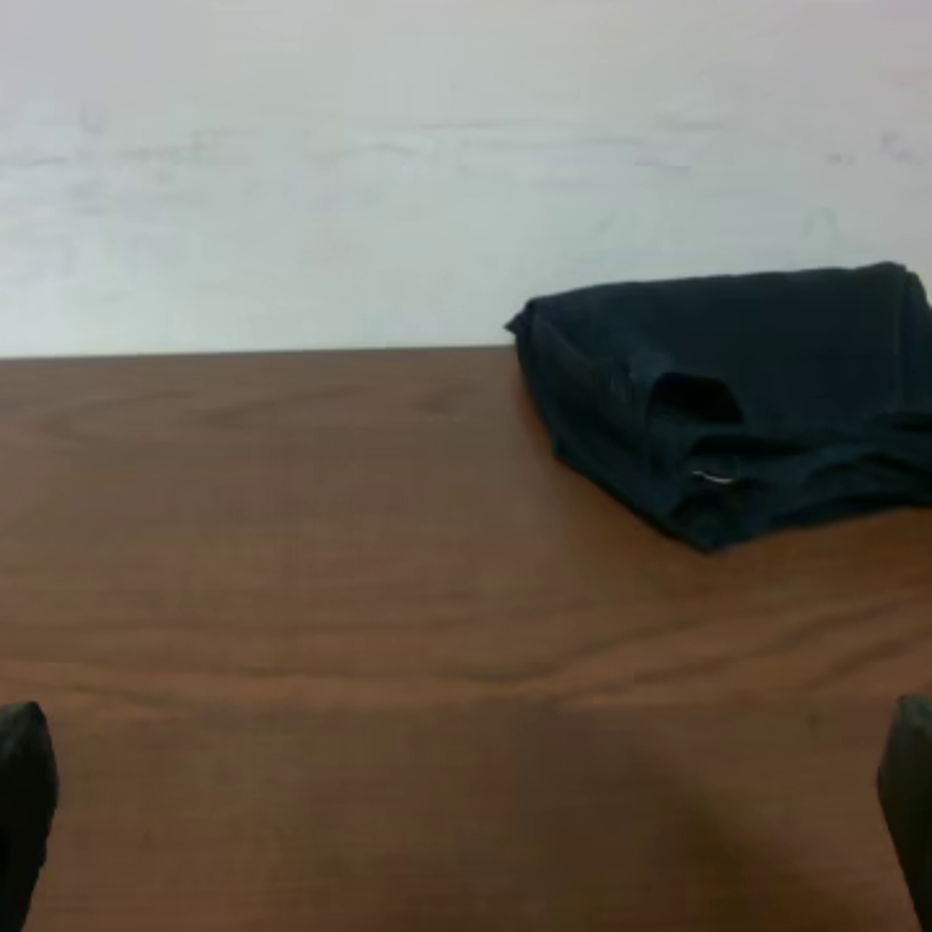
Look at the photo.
Query: How far left/right must the TCP travel to sit in line with the navy cloth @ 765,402 (centimetres)? Use a full sentence.
Result: For the fingers to line up with the navy cloth, the hand should shift 17 cm to the right.
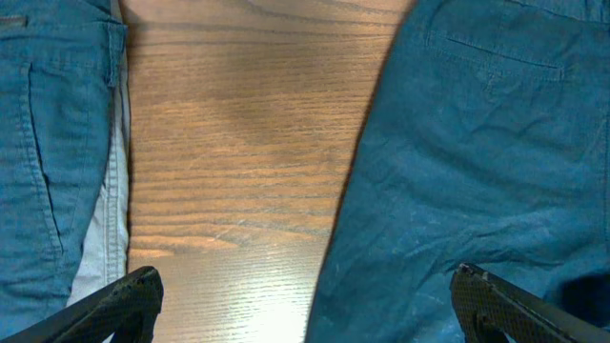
Query: How far left/right must the TCP travel to sit in line with the navy cloth @ 477,189 (centimetres)? Use a full sentence.
Result: For the fingers to line up with the navy cloth @ 477,189, the hand should shift 17 cm to the right.
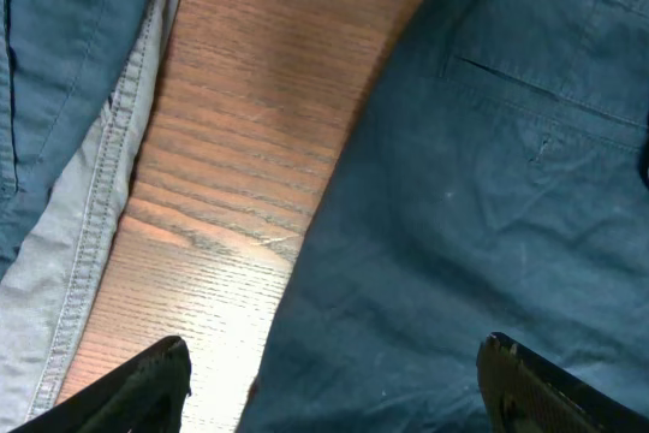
Query: How far left/right must the TCP travel to sit in line with the navy cloth @ 514,221 (centimetres)? Use a full sentence.
Result: For the fingers to line up with the navy cloth @ 514,221, the hand should shift 11 cm to the right.
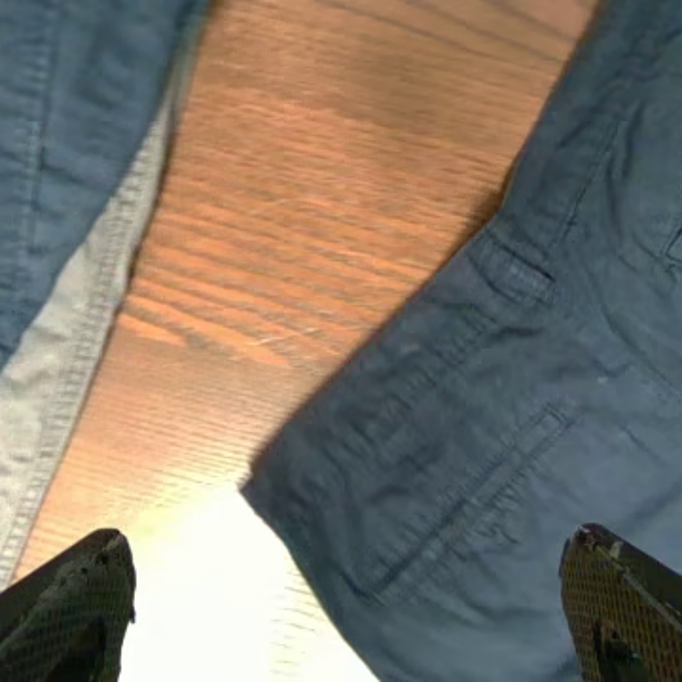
Query: How far left/right must the TCP travel to sit in line with the navy cloth @ 658,370 (centimetres)? Use a full sentence.
Result: For the fingers to line up with the navy cloth @ 658,370, the hand should shift 17 cm to the right.
